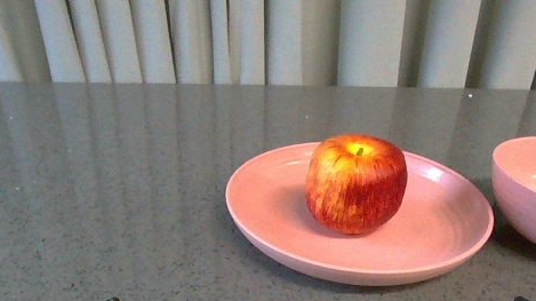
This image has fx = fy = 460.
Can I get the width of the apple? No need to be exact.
0.07 m
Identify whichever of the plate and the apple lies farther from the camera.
The plate
